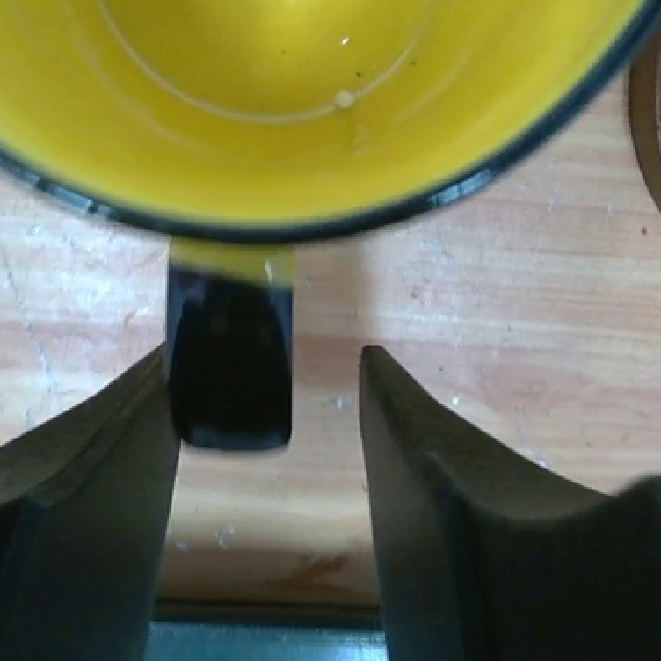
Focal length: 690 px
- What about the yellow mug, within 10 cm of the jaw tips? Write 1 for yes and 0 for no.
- 1
